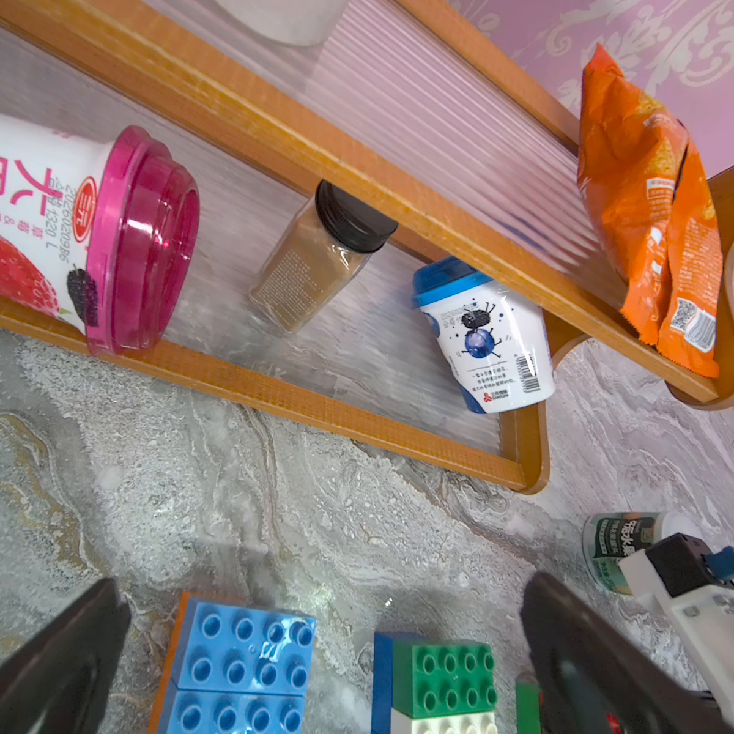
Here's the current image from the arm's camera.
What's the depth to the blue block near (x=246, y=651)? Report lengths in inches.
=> It's 7.6 in away.
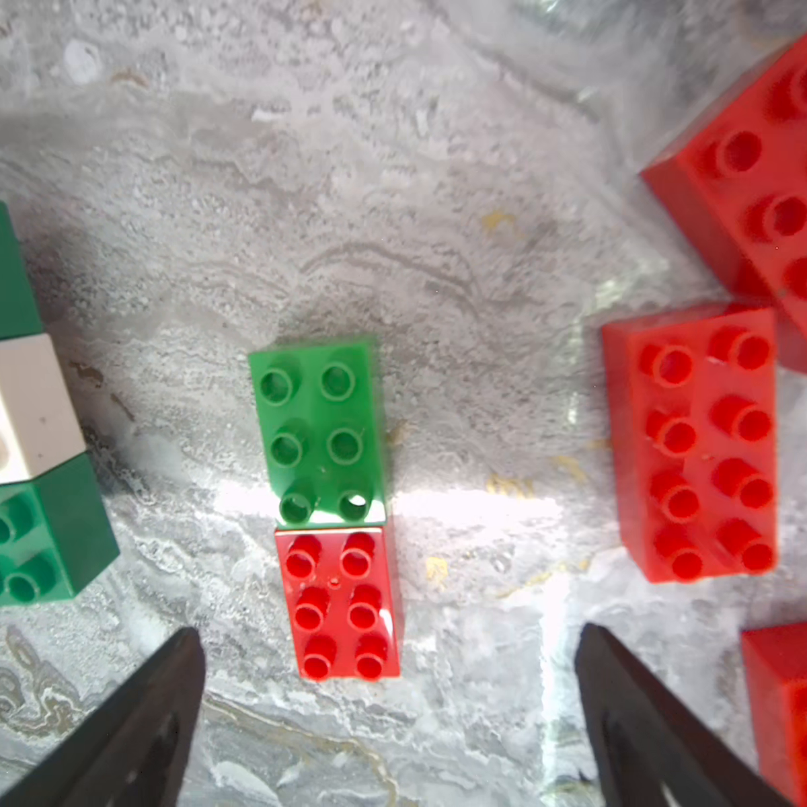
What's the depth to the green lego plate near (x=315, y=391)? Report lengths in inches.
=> It's 4.6 in away.
